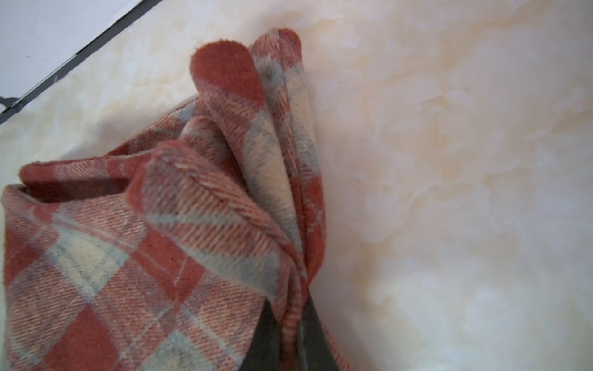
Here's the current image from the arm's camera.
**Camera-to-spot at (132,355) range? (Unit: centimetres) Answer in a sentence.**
In camera coordinates, the spot at (132,355) has a depth of 10.7 cm.

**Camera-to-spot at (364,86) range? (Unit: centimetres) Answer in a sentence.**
In camera coordinates, the spot at (364,86) has a depth of 12.4 cm.

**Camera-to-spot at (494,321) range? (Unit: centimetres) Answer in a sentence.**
In camera coordinates, the spot at (494,321) has a depth of 9.8 cm.

